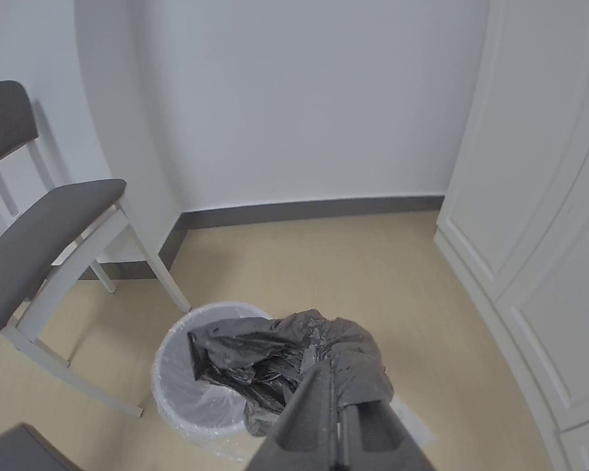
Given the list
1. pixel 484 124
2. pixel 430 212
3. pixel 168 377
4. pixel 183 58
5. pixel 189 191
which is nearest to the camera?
pixel 168 377

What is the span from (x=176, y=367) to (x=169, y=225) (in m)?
0.64

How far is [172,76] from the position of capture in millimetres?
643

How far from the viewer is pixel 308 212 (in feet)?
3.28

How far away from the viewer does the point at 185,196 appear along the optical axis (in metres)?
0.93

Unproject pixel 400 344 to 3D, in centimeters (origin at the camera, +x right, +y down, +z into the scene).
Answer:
(28.4, 30.1, 54.1)

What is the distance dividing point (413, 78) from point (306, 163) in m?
0.51

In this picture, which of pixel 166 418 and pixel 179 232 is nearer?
pixel 166 418

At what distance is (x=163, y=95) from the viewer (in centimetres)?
68.0

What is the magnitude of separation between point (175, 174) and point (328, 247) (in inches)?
26.41

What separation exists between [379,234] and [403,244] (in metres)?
0.11

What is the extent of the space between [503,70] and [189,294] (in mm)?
1147

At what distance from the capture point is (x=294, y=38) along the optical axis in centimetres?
58.6

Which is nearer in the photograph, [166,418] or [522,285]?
[166,418]

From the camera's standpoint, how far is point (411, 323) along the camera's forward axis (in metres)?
0.59

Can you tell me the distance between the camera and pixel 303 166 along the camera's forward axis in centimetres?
87.2

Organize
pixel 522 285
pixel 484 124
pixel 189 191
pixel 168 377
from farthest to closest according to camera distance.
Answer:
pixel 189 191, pixel 484 124, pixel 522 285, pixel 168 377

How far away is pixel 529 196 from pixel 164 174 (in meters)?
1.17

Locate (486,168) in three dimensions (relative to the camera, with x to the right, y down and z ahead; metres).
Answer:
(0.536, -0.201, 0.496)

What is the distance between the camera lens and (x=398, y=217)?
99.1 centimetres

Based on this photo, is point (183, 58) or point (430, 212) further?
point (430, 212)

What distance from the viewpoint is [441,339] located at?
1.724 feet

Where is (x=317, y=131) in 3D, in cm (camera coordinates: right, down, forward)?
(7.4, -37.4, 78.4)
